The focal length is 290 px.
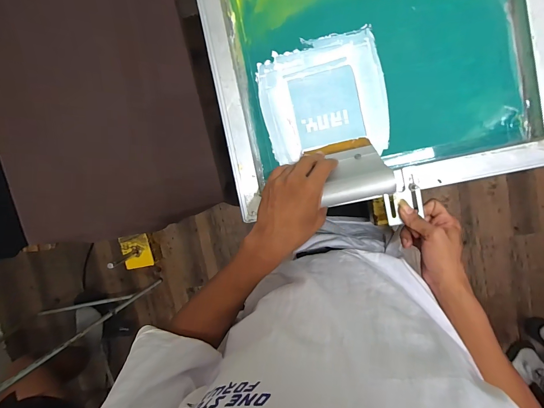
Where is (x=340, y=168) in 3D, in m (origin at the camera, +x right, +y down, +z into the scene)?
(0.091, -0.047, 0.384)

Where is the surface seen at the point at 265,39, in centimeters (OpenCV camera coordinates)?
(-1.0, -25.7, 45.1)

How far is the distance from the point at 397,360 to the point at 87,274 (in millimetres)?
1722

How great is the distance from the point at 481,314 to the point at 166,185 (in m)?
0.542

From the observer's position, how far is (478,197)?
126.1 centimetres

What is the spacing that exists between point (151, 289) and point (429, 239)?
141.3 cm

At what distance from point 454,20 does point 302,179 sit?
33.7 centimetres

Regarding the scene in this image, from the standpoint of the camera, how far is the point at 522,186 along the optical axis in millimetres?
1217

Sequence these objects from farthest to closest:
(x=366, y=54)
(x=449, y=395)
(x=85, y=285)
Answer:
1. (x=85, y=285)
2. (x=366, y=54)
3. (x=449, y=395)

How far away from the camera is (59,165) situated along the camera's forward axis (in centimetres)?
63.5

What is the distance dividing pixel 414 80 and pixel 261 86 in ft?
0.757

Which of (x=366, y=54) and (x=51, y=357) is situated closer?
(x=366, y=54)

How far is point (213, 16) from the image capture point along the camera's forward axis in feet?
1.413

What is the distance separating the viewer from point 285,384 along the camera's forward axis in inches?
8.20

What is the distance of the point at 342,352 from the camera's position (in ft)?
0.762

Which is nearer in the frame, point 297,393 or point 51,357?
point 297,393

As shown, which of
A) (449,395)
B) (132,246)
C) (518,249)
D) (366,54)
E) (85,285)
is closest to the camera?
(449,395)

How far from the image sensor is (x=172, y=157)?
567mm

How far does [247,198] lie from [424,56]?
0.337 meters

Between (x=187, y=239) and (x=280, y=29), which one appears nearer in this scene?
(x=280, y=29)

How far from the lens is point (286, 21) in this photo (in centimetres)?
44.6

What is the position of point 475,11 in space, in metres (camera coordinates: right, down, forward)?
(0.289, -0.274, 0.409)

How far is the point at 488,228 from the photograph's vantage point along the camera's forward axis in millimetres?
1265
